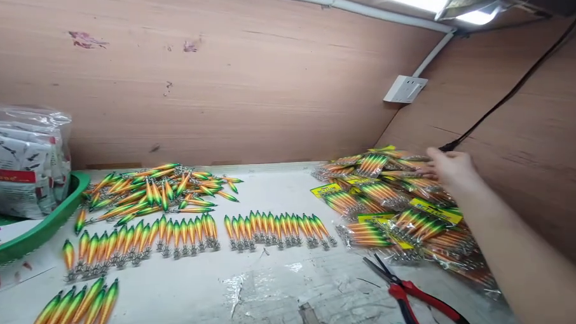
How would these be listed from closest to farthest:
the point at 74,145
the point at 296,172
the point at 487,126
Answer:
the point at 74,145
the point at 487,126
the point at 296,172

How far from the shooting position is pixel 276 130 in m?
0.571

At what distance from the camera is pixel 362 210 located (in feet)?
1.893

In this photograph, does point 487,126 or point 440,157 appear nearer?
point 440,157

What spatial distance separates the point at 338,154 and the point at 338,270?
19.36 inches

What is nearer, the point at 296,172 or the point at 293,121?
the point at 293,121

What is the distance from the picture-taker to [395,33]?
49.0cm

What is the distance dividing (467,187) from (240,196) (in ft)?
1.472

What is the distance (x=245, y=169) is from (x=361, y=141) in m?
0.445

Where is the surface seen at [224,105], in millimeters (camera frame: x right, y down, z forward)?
(-152, -177, 451)

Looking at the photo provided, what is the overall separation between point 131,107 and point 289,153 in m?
0.458

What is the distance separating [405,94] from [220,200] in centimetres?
65.2

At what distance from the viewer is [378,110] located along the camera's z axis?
0.677 meters

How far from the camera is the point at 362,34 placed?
0.462 metres

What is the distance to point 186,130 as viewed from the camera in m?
0.457

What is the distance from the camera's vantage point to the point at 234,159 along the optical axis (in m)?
0.573

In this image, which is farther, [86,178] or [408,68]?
[408,68]

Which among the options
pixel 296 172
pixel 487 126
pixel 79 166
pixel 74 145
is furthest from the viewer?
pixel 296 172

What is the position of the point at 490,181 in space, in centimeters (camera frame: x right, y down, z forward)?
(49.0, 6.3, 59.2)

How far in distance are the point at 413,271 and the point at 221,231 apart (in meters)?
0.406

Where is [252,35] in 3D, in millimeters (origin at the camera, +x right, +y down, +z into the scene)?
(-70, -328, 374)

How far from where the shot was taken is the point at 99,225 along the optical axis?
36.4 cm

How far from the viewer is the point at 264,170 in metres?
0.699
